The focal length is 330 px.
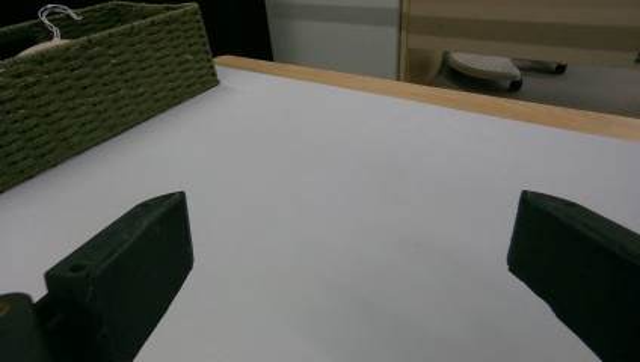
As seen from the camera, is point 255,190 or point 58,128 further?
point 58,128

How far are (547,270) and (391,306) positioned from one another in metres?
0.15

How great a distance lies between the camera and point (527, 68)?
6.102 ft

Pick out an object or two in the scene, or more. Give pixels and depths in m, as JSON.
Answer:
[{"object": "basket", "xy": [98, 74], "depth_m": 0.399}]

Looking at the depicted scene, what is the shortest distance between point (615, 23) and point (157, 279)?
57.35 inches

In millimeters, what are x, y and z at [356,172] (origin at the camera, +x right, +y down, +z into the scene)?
(37, -8, 324)

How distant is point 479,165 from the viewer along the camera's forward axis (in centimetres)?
31.4

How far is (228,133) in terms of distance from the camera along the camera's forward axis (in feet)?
1.36

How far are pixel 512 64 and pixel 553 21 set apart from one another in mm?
623

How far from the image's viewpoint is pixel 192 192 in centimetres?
32.7

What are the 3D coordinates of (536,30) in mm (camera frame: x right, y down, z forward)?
(775, -535, 1162)

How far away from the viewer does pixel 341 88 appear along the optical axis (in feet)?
1.59

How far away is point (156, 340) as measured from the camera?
0.21 metres

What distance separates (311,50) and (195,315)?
5.469ft

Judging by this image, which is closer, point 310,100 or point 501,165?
point 501,165

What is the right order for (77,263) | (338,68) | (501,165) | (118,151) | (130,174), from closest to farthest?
(77,263) → (501,165) → (130,174) → (118,151) → (338,68)

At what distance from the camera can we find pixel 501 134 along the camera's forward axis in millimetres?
348

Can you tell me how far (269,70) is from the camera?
0.62m
